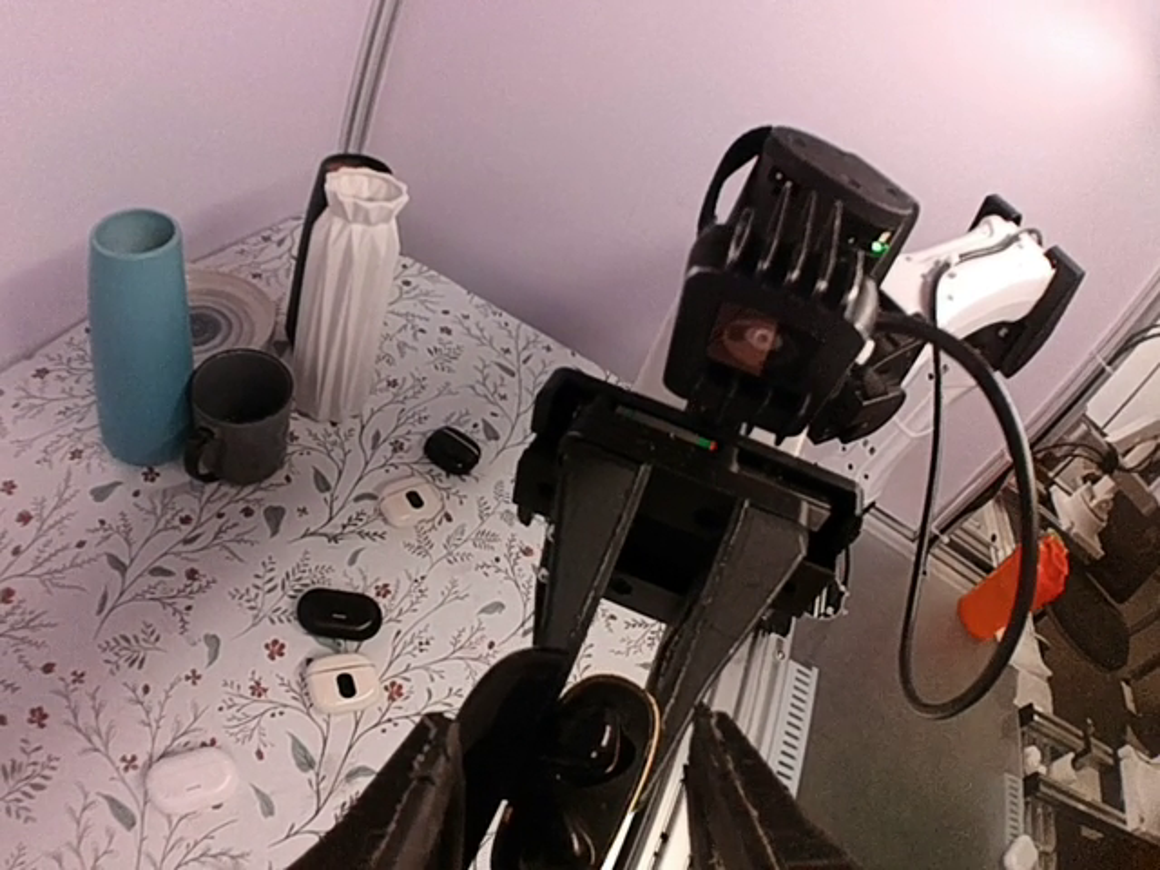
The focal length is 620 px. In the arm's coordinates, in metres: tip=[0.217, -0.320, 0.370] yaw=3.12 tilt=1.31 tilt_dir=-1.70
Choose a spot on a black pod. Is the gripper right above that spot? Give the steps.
Black pod: pixel (339, 613)
Spot straight below the gripper: (532, 773)
Offset right in the picture ≈ -0.057 m
Offset up in the picture ≈ 0.192 m
Picture right, in the arm's axes = (cos(yaw), sin(yaw)) = (cos(3.12), sin(3.12)) = (-1.000, 0.022)
Picture up, in the arm's axes = (-sin(yaw), cos(yaw)) = (-0.022, -1.000)
Move = offset right × picture right + offset up × picture up = -0.057 × (-1.000, 0.022) + 0.192 × (-0.022, -1.000) = (0.053, -0.193) m
Goal = tip + move = (0.217, -0.320) + (0.053, -0.193) = (0.270, -0.513) m
Distance to move = √(0.053² + (-0.193)²) = 0.200 m
Lined up (within 0.02 m)? 0.200 ≥ 0.02, so no
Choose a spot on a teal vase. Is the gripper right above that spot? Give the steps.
Teal vase: pixel (136, 336)
Spot straight below the gripper: (532, 773)
Offset right in the picture ≈ -0.262 m
Offset up in the picture ≈ 0.284 m
Picture right, in the arm's axes = (cos(yaw), sin(yaw)) = (cos(3.12), sin(3.12)) = (-1.000, 0.022)
Picture up, in the arm's axes = (-sin(yaw), cos(yaw)) = (-0.022, -1.000)
Move = offset right × picture right + offset up × picture up = -0.262 × (-1.000, 0.022) + 0.284 × (-0.022, -1.000) = (0.256, -0.290) m
Goal = tip + move = (0.217, -0.320) + (0.256, -0.290) = (0.473, -0.610) m
Distance to move = √(0.256² + (-0.290)²) = 0.387 m
Lined up (within 0.02 m)? 0.387 ≥ 0.02, so no
